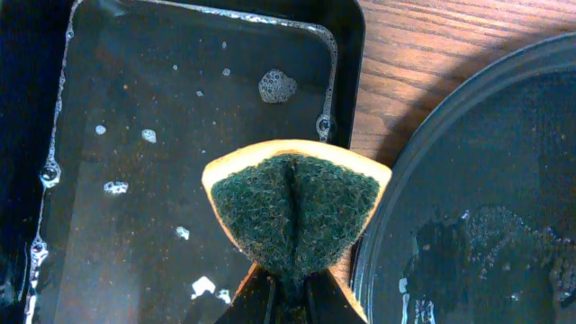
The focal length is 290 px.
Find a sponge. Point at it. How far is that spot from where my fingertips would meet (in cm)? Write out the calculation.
Where the fingertips would meet: at (287, 266), depth ≈ 9.5 cm
Sponge: at (294, 189), depth ≈ 8.3 cm
Forward = object depth - fingertip depth = 8.3 - 9.5 = -1.2 cm
Right of the fingertips ≈ 0.2 cm
Down from the fingertips ≈ -2.6 cm
Distance = sqrt(forward^2 + right^2 + down^2) = sqrt((-1.2)^2 + 0.2^2 + (-2.6)^2) = 2.9 cm
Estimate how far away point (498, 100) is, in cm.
19.8
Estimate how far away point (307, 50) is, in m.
0.191
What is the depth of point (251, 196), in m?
0.081
